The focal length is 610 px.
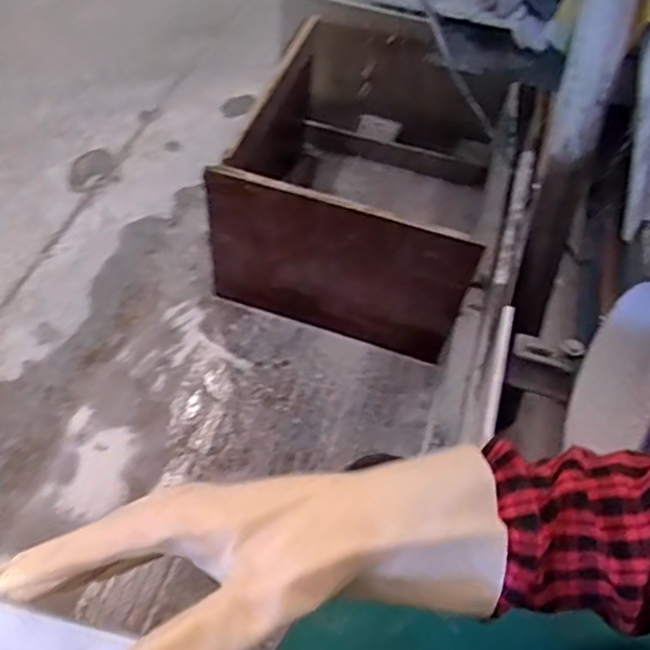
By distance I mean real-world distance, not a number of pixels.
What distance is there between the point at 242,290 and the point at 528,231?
2.175 ft

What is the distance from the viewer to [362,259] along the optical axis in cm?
125.2

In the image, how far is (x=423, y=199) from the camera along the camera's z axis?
5.836 ft

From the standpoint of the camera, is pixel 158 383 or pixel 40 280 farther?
pixel 40 280

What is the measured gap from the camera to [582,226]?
3.792ft

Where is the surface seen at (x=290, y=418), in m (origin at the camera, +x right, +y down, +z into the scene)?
(-0.075, 0.203, 1.327)

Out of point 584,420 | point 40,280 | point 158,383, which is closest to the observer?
point 584,420

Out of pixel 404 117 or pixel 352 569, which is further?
pixel 404 117

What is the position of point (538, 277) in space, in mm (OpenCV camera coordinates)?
(402, -89, 1172)

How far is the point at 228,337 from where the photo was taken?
1445 mm

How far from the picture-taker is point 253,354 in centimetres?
144.0

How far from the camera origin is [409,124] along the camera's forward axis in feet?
5.961

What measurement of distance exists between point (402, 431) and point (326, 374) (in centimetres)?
21.2

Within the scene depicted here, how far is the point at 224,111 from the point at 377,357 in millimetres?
1099

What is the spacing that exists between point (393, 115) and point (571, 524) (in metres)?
1.683

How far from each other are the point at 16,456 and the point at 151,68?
52.09 inches

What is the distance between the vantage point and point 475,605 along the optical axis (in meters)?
0.301

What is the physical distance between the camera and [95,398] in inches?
51.29

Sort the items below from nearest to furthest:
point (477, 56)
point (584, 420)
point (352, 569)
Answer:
point (352, 569) < point (584, 420) < point (477, 56)

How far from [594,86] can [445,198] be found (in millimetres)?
817

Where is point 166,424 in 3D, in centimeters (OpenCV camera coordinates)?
(-34.1, 21.4, 129.9)

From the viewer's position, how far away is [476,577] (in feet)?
0.963

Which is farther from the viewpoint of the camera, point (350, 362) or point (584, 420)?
point (350, 362)
